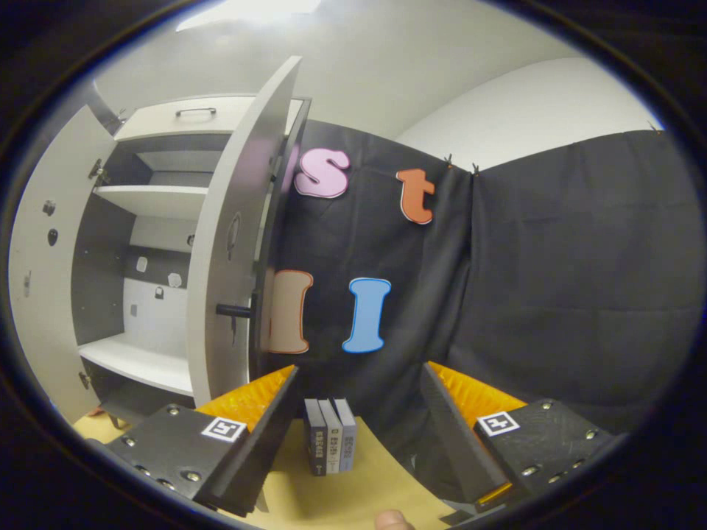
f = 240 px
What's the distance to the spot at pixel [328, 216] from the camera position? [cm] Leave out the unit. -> 77.9
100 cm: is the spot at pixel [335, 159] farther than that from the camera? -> No
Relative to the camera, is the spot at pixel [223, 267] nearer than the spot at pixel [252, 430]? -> No
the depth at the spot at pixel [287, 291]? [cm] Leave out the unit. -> 74.3
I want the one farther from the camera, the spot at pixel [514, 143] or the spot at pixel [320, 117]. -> spot at pixel [320, 117]
